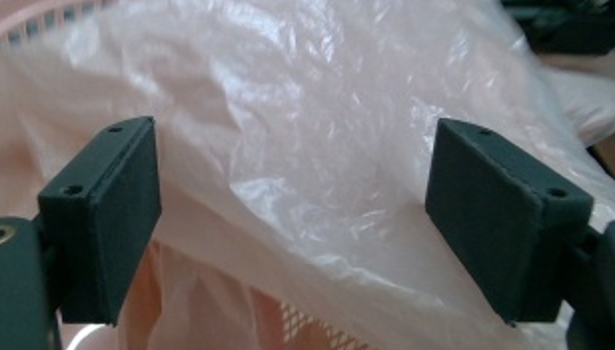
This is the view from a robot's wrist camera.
Camera-to-surface at (62, 3) range? Roughly is fine.

0.20 metres.

Need depth of the surface at (194, 221) from the camera. Roughly is fine.

0.10 metres.

Could you figure out which of the surface at (484, 229) and the surface at (8, 261) is farther away?

The surface at (484, 229).

what is distance of the surface at (536, 273) to the camera
Roughly is fine.

0.08 metres.

Camera-to-surface at (92, 209) range? Roughly is fine.

0.07 metres.

Depth of the surface at (604, 273) from the viewer? Roughly is fine.

0.07 metres.

How long would a straight line from the surface at (536, 273) to the surface at (604, 273) be? Roughly is fine.

0.01 metres.

Estimate the distance that separates the surface at (62, 3) and the surface at (8, 261). Roughly is fine.

0.19 metres.

